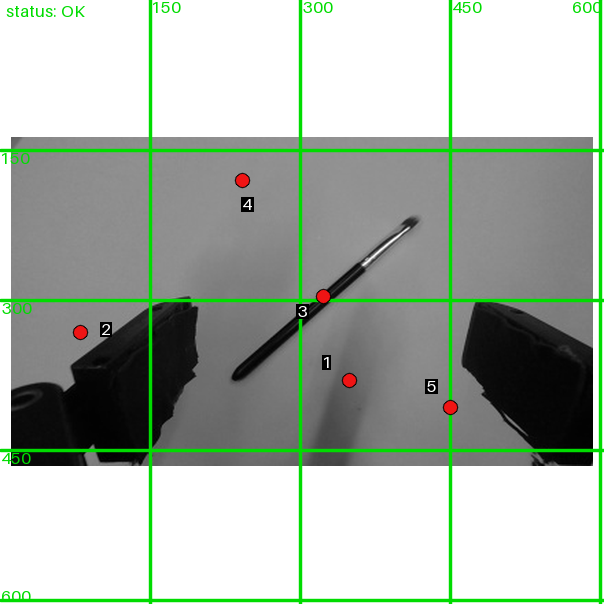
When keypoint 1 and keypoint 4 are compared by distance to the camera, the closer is keypoint 1.
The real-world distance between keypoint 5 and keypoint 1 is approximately 57mm.
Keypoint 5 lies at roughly 162mm from the camera.
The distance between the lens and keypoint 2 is 194mm.
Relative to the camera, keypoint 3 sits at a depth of 185mm.
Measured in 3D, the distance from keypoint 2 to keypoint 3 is 161mm.
